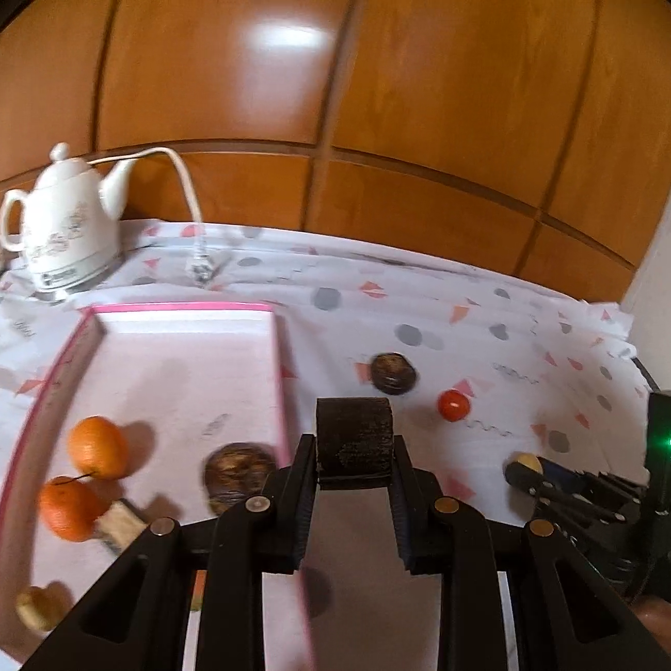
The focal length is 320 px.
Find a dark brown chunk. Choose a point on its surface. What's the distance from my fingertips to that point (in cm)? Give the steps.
Where the fingertips would meet: pixel (349, 442), depth ≈ 13.1 cm
Dark brown chunk: pixel (354, 434), depth ≈ 10.8 cm
Forward = object depth - fingertip depth = 10.8 - 13.1 = -2.3 cm
Right of the fingertips ≈ 0.2 cm
Down from the fingertips ≈ -0.9 cm
Distance = √(forward² + right² + down²) = √((-2.3)² + 0.2² + (-0.9)²) = 2.5 cm
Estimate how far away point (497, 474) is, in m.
0.228
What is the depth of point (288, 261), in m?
0.405
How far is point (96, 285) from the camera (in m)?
0.302
